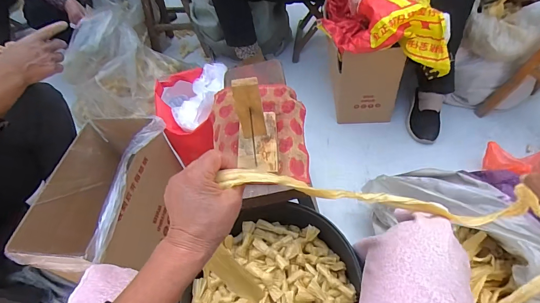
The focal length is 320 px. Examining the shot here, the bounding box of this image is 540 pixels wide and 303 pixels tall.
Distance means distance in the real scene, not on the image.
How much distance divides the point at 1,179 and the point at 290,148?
74.0 cm

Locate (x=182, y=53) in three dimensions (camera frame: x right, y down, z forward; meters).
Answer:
(-0.454, -0.514, 1.660)

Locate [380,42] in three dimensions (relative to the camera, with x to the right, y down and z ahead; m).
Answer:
(0.287, -0.285, 0.826)

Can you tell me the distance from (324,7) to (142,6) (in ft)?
2.80

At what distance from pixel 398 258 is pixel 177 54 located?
1568mm

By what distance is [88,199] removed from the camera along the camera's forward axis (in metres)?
0.86

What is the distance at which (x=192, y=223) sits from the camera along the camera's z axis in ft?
1.04

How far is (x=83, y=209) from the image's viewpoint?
0.84 meters

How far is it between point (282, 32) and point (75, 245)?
119.3cm

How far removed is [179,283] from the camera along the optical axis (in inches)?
11.98

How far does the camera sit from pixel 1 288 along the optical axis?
29.32 inches

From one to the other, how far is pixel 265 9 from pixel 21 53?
3.052 feet

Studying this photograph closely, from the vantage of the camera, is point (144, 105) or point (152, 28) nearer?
point (144, 105)

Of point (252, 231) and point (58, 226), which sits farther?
point (58, 226)

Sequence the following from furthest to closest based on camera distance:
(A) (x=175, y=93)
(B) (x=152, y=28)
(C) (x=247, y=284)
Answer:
1. (B) (x=152, y=28)
2. (A) (x=175, y=93)
3. (C) (x=247, y=284)

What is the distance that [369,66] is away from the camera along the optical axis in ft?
3.26

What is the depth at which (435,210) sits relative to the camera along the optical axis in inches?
18.21

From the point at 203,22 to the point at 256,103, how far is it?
0.94m

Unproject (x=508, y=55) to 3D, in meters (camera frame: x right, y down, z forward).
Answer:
(0.710, -0.287, 0.946)

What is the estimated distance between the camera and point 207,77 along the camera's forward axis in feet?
3.30

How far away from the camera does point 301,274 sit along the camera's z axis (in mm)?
581

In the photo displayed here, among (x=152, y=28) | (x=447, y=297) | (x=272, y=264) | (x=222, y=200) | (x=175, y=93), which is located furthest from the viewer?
(x=152, y=28)

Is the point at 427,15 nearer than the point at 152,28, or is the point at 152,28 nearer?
the point at 427,15
